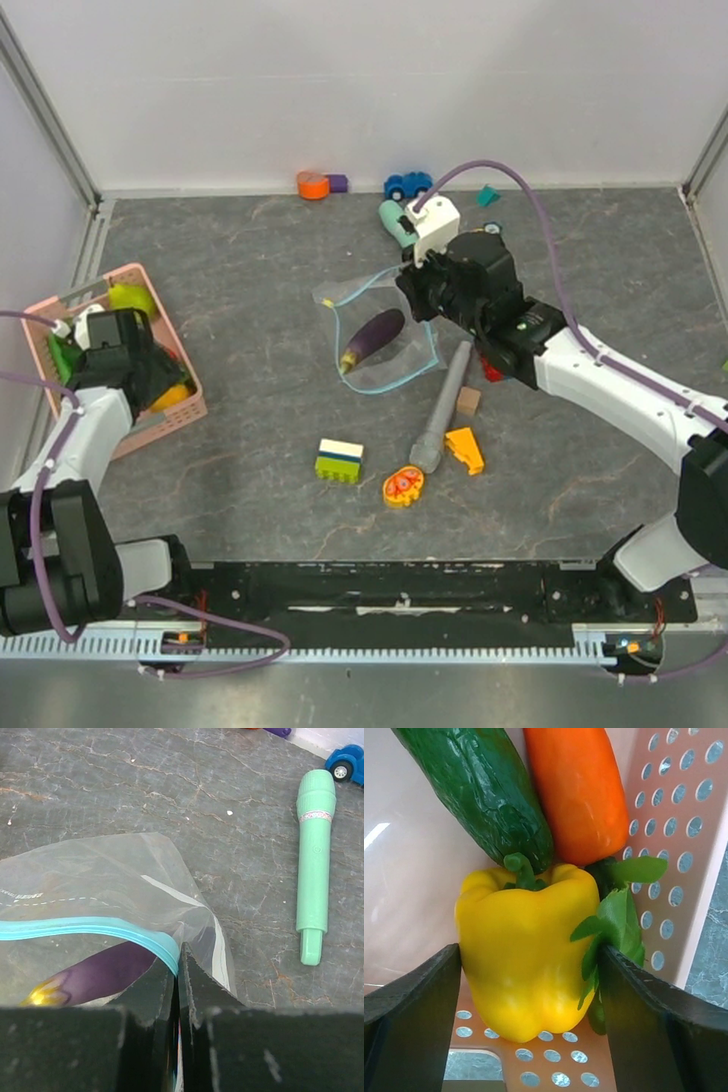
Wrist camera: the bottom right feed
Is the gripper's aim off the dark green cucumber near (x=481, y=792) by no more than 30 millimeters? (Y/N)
N

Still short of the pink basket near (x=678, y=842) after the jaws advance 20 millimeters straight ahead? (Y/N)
Y

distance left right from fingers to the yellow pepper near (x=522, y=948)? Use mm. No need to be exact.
Left: 3 millimeters

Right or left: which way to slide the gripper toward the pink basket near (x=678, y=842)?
Right

